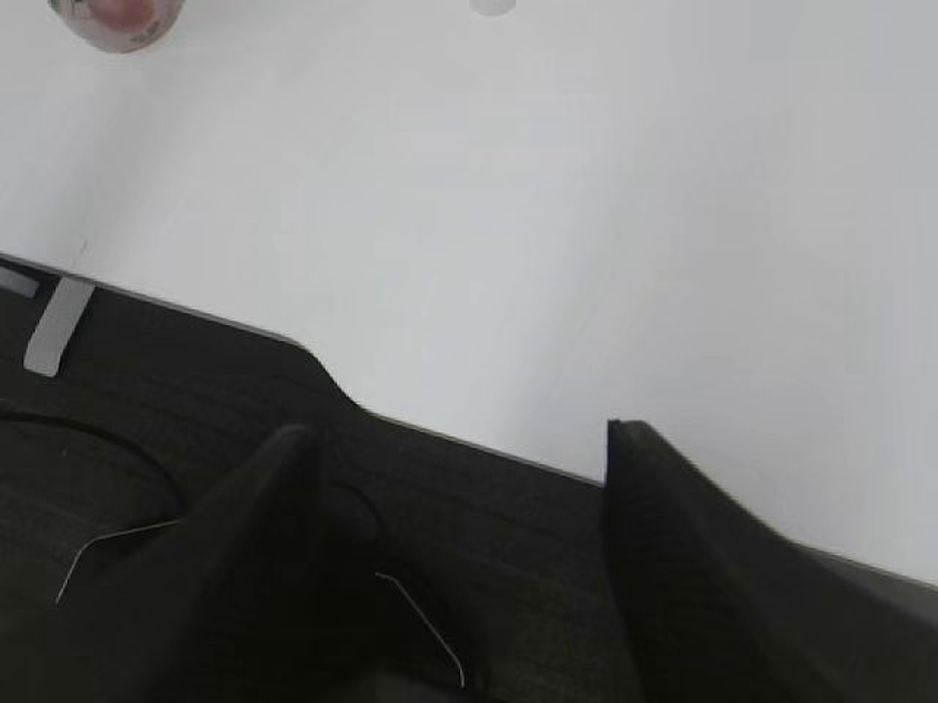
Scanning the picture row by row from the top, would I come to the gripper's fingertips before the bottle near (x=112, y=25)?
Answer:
No.
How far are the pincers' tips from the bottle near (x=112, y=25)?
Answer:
39.4 centimetres in a straight line.
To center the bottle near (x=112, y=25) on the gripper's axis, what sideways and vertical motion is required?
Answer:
Move the gripper 18.9 centimetres left and 5.8 centimetres up.
